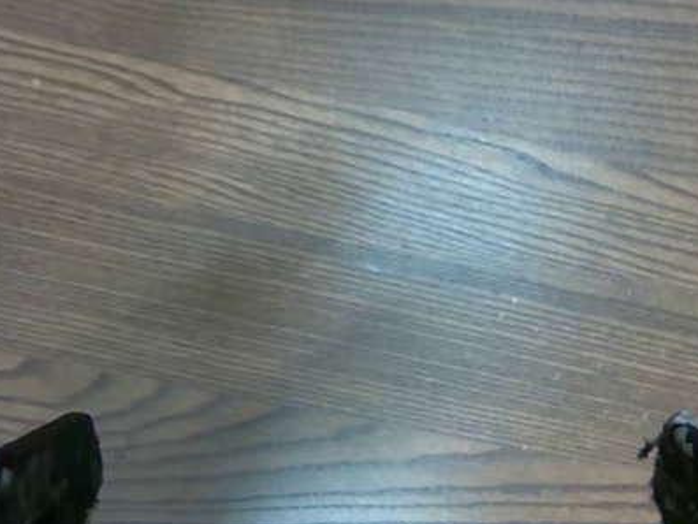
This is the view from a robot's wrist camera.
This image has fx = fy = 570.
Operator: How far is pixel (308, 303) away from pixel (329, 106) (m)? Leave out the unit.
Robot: 0.104
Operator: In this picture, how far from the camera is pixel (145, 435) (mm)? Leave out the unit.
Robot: 305
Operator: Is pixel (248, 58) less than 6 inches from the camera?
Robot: Nope.
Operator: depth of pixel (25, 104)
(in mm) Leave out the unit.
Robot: 298
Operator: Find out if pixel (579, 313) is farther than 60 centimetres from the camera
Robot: Nope.
